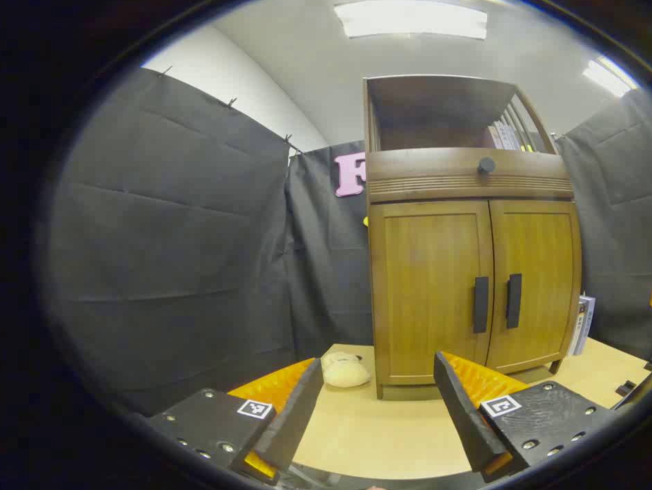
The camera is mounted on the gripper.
> What's the range from the camera to point x=472, y=95? In m, please. Format: JSON
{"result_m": 0.514}
> Point x=484, y=177 nearer to the lens than point x=402, y=146? Format: JSON
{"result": true}
> What's the difference between how far point x=282, y=180 is and how far point x=414, y=120 is from the camera? In m, please. Format: JSON
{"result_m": 0.680}
> How far does point x=185, y=195 sit from point x=402, y=146? In m, please. Format: JSON
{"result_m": 0.970}
> Which is further off, point x=185, y=195 or point x=371, y=166? Format: JSON
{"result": "point x=185, y=195"}
> How long would a straight line from point x=282, y=180 to point x=371, y=166 be? In m, please. Format: JSON
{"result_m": 1.075}
> What is the true 3D distance from point x=484, y=177 to point x=414, y=120? In m, please. Format: JSON
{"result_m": 0.596}
